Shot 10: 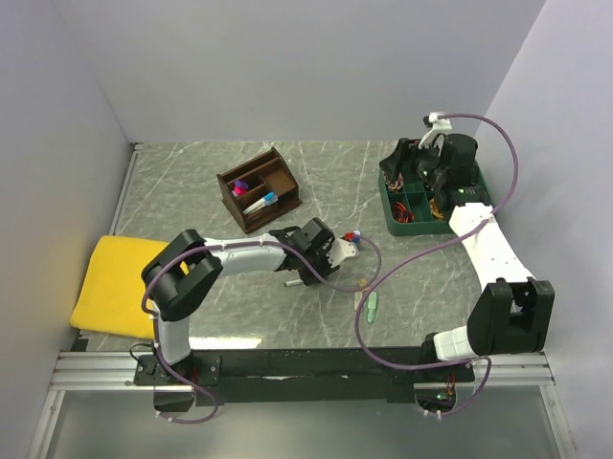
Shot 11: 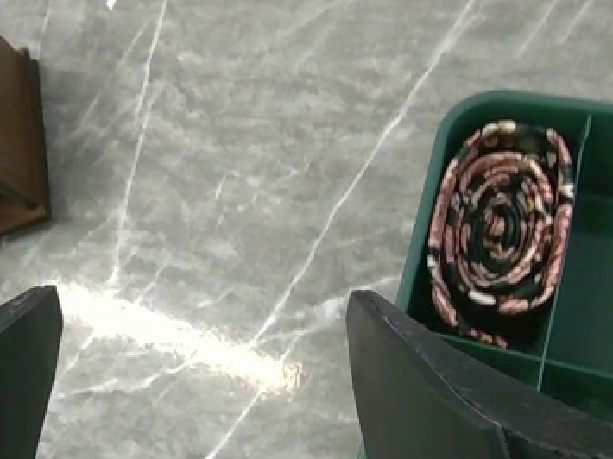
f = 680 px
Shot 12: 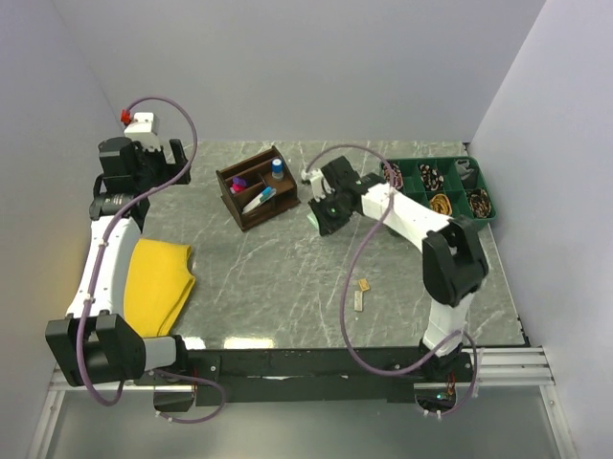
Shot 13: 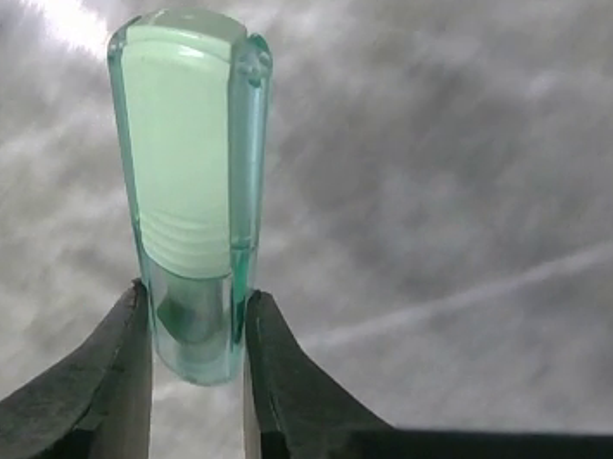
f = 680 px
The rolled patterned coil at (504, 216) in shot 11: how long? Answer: Roughly 10.4 centimeters
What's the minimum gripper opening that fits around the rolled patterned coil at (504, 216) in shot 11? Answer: Roughly 6.0 centimeters
